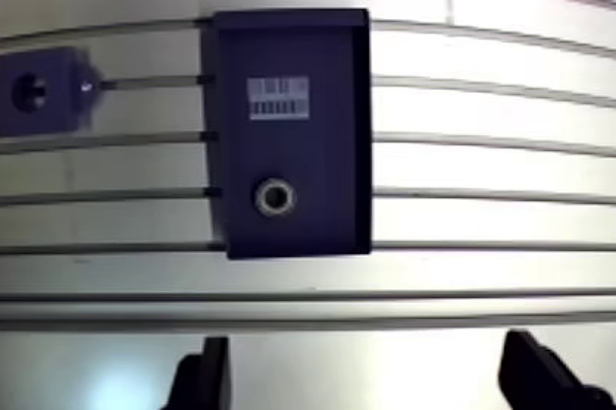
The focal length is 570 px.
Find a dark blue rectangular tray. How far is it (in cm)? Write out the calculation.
Pixel: (310, 163)
Opposite edges: (204, 135), (370, 132)
Apparent size = √((370 - 204)² + (135 - 132)²) = 166 px
Physical size ≈ 14.4 cm
Depth = focal length × physical size / apparent size = 570 × 14.4 / 166 = 49.4 cm
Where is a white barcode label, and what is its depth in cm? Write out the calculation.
Pixel: (280, 97)
Opposite edges: (247, 97), (309, 97)
Apparent size = 309 - 247 = 62 px
Physical size ≈ 5.2 cm
Depth = focal length × physical size / apparent size = 570 × 5.2 / 62 = 47.8 cm
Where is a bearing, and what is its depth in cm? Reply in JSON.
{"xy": [275, 196], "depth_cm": 48.8}
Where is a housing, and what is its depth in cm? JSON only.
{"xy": [52, 110], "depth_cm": 44.1}
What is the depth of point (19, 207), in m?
0.50
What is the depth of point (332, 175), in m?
0.48
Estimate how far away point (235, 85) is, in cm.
45.5
